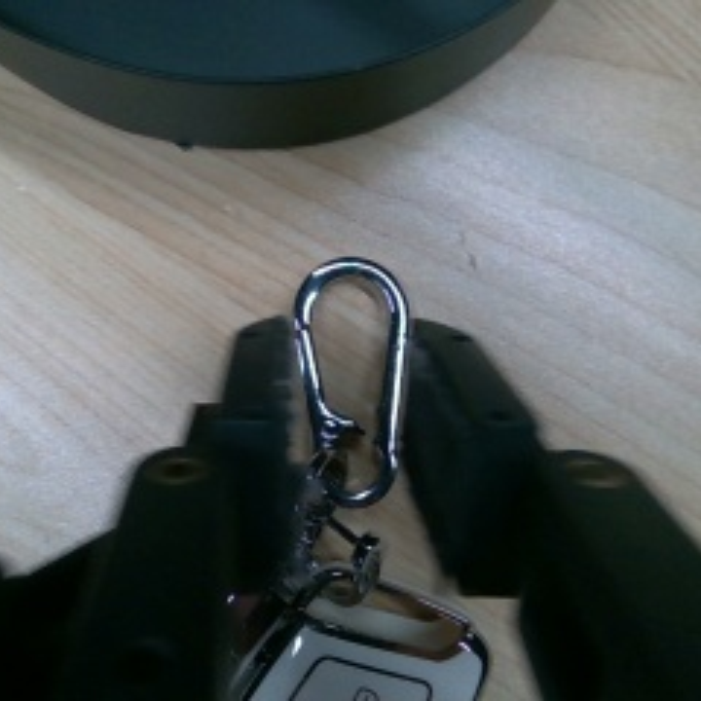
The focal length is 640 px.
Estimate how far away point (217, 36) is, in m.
0.122
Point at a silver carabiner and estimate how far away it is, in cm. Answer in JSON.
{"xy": [334, 427], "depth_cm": 10.2}
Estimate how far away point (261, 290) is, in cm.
12.3
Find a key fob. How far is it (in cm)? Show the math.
Location: (395, 649)
Edges: (258, 641), (480, 641)
Span in pixels = 480 - 258 = 222 px
Physical span ≈ 3.4 cm
Distance = focal length * physical span / span in pixels = 640 * 3.4 / 222 = 9.8 cm
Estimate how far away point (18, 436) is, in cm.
12.2
